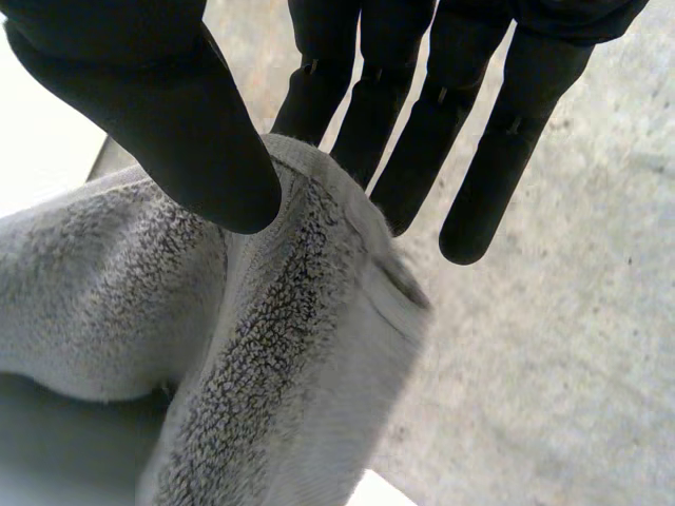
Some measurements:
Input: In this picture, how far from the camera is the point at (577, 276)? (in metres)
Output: 0.551 m
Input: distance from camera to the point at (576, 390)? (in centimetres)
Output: 54.1 cm
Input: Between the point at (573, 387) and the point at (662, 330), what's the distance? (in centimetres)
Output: 12.8 cm
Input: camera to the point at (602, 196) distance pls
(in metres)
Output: 0.547 m
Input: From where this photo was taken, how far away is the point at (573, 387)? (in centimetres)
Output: 54.3 cm
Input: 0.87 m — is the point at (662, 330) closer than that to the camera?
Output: Yes
